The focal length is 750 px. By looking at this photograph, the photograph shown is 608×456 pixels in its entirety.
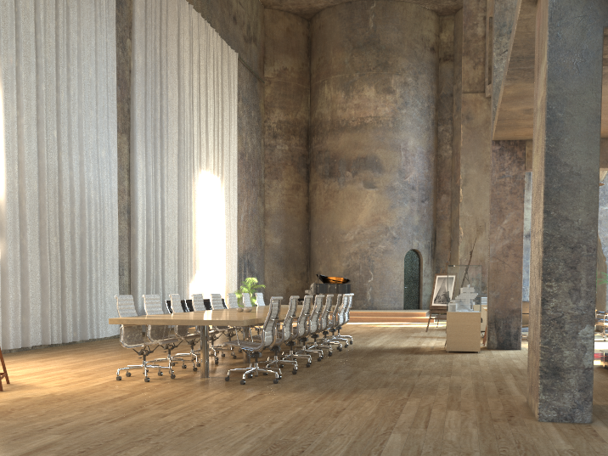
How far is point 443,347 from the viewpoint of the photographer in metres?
14.0

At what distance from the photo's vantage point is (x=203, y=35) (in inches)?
875

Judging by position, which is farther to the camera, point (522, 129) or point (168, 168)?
point (168, 168)

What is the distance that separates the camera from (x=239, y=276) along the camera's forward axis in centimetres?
2560

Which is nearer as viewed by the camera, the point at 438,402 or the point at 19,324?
the point at 438,402

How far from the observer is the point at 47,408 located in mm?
6815

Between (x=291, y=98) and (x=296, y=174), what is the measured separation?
288cm

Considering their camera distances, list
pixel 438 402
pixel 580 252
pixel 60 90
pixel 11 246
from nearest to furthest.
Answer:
pixel 580 252 < pixel 438 402 < pixel 11 246 < pixel 60 90

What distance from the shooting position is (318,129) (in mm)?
29450

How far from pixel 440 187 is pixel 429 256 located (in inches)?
110

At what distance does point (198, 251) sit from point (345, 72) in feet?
35.3

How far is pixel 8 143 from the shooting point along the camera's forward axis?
41.9 ft

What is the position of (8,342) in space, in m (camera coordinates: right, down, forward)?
(-4.81, 1.88, 12.30)

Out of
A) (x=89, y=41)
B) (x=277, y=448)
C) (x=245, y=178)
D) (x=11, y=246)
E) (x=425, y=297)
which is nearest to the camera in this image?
(x=277, y=448)

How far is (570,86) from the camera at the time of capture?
6.28 meters

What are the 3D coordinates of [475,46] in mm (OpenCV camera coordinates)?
(4727, -4922, 21178)

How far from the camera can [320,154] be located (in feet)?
95.8

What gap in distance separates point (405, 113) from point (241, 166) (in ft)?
21.6

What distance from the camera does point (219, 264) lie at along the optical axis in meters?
23.0

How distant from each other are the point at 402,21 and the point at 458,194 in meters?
6.55

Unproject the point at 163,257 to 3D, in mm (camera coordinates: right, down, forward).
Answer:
(-3460, 754, 18715)

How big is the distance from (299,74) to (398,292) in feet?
30.7

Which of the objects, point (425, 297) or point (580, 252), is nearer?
point (580, 252)
